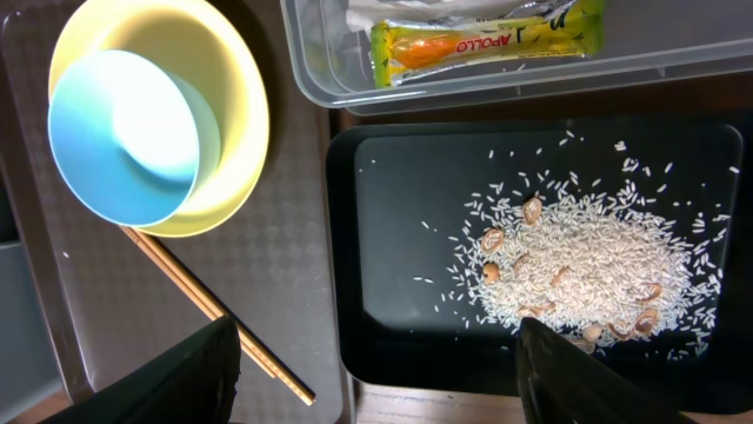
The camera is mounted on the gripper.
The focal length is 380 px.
For the fingertips to be even with the light-blue bowl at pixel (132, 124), the arm must advance twenty-three centimetres.
Compared with the jaws, the black tray at pixel (406, 170) is off to the right.
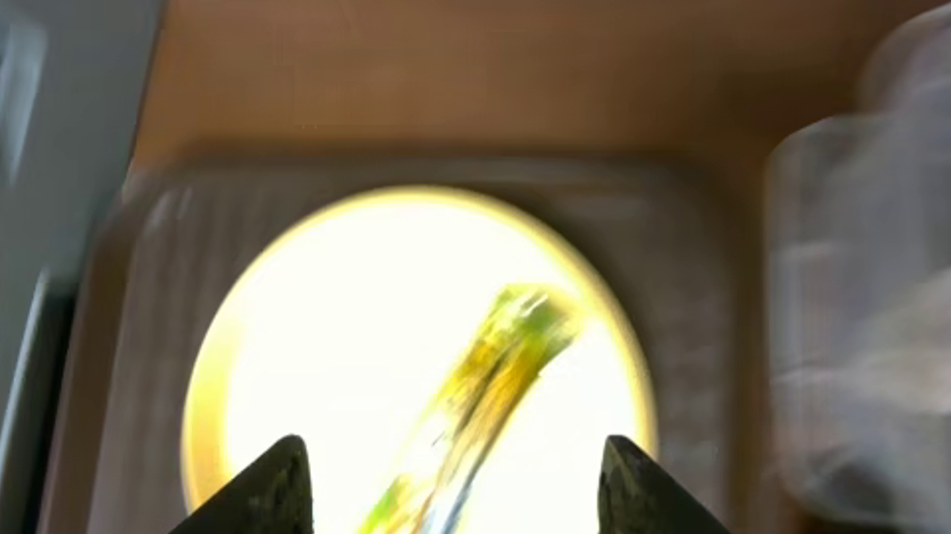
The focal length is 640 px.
For the fingertips to be even with the yellow plate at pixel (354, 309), the arm must advance seventeen centimetres.
Compared with the jaws, the yellow plate is off to the left.
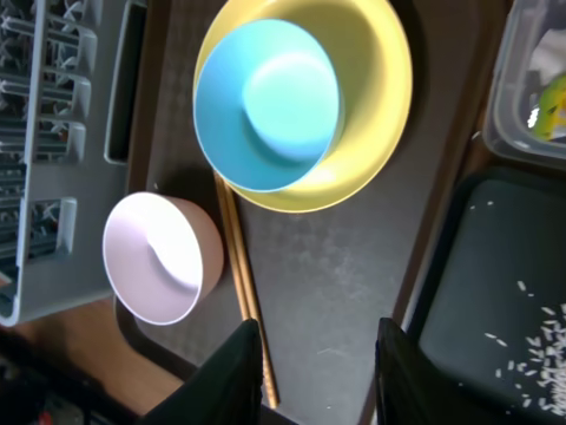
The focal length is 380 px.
For the fingertips to be even with the light-blue bowl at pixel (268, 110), the arm must advance twenty-five centimetres.
Compared with the jaws, the yellow plate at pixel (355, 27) is off to the right.
